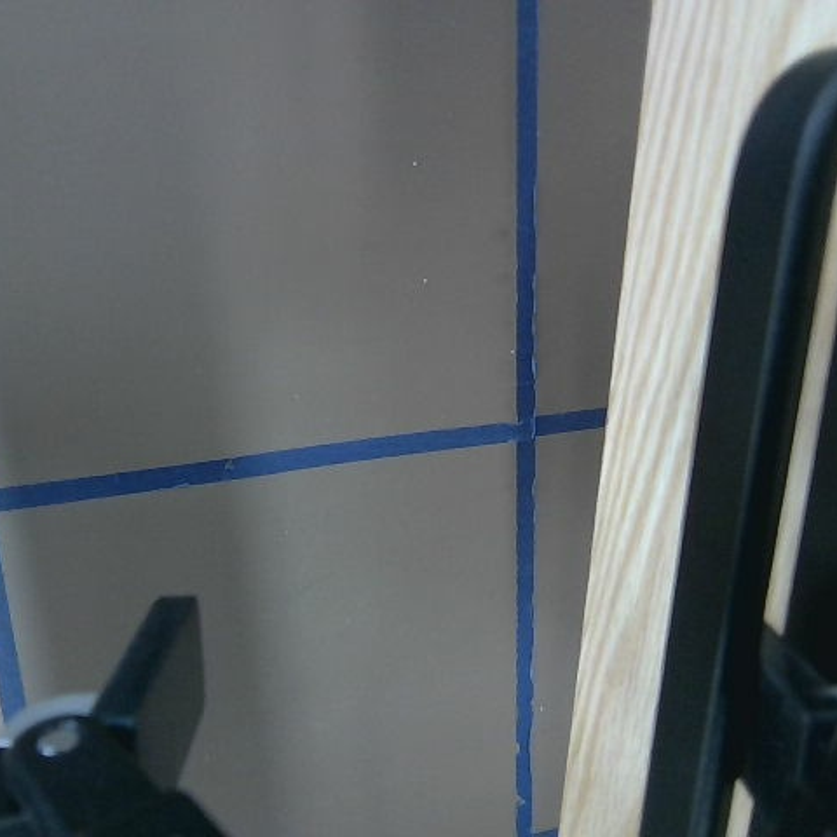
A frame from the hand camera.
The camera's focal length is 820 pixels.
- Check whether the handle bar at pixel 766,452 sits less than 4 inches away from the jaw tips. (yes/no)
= Yes
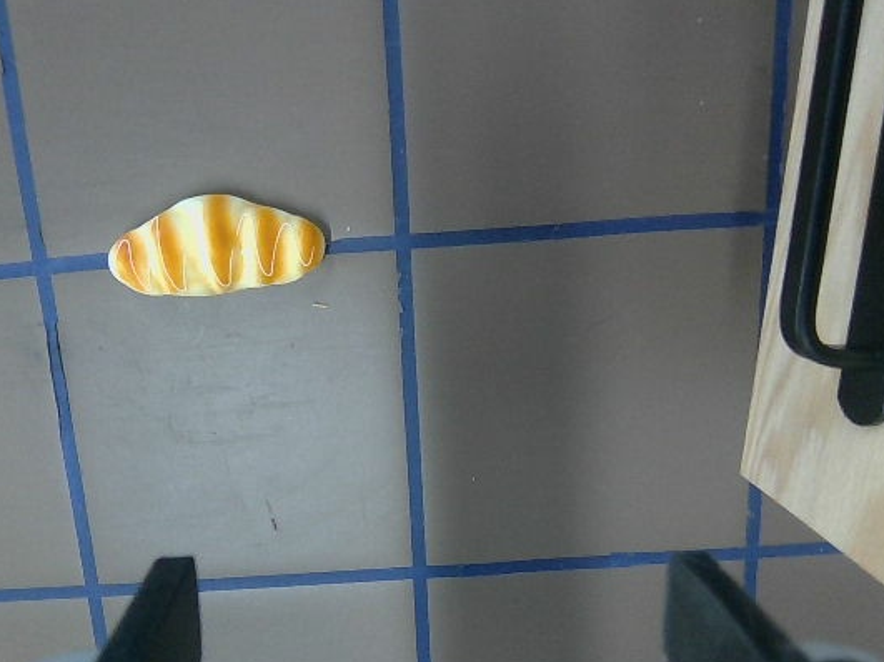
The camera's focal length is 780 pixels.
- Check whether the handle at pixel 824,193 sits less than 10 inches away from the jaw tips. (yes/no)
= Yes
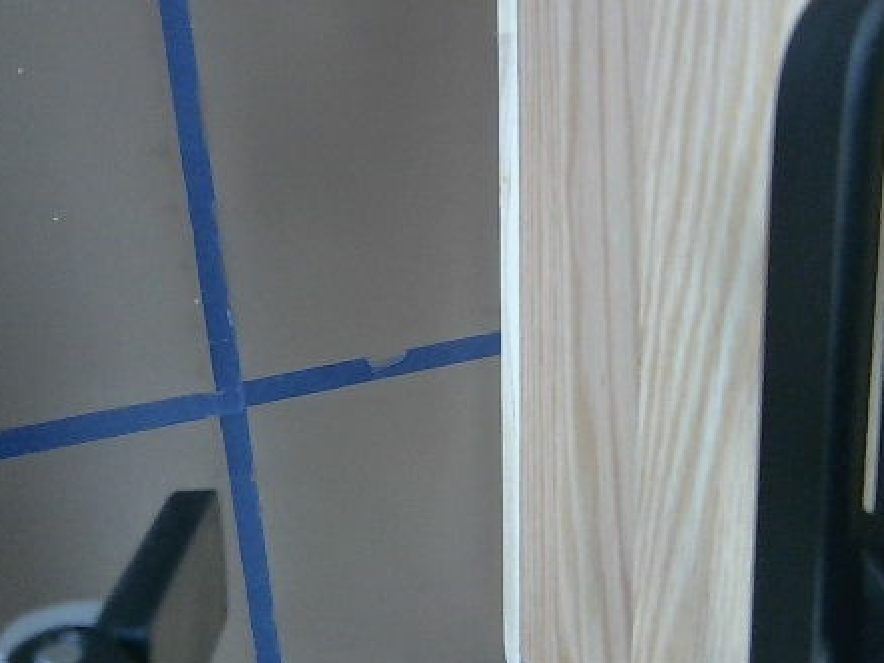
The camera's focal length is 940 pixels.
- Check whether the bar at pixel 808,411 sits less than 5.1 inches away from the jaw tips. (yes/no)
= Yes
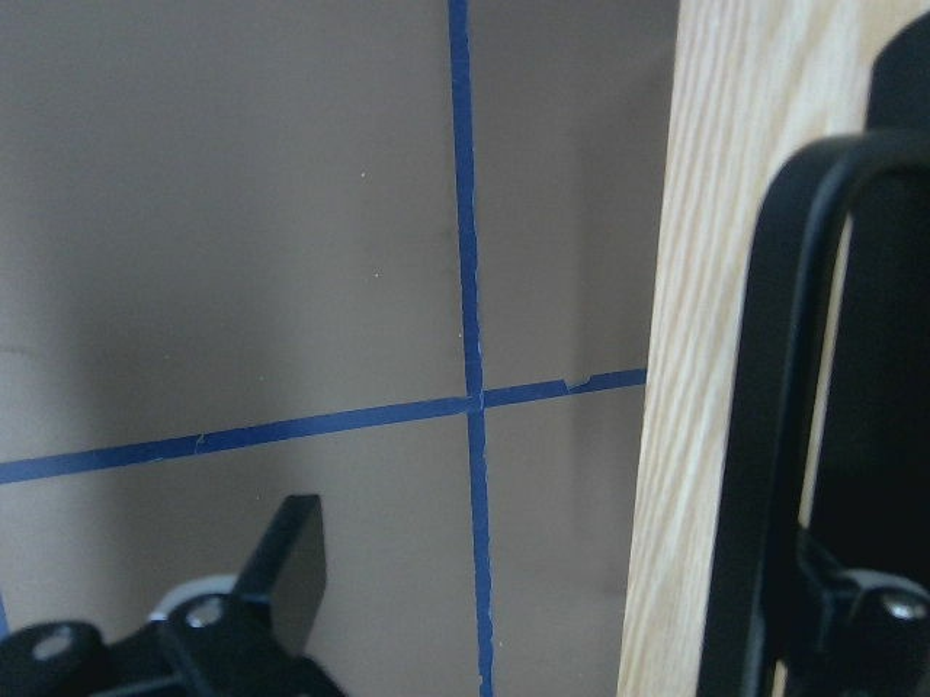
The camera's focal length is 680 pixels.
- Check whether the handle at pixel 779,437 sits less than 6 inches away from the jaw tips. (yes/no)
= Yes
